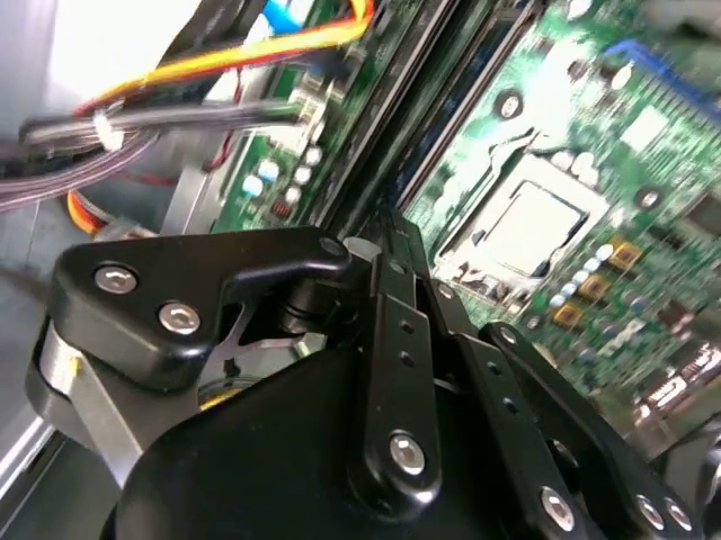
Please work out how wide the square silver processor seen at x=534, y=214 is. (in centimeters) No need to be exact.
~6 centimeters
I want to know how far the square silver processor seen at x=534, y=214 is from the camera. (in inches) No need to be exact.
~7 inches
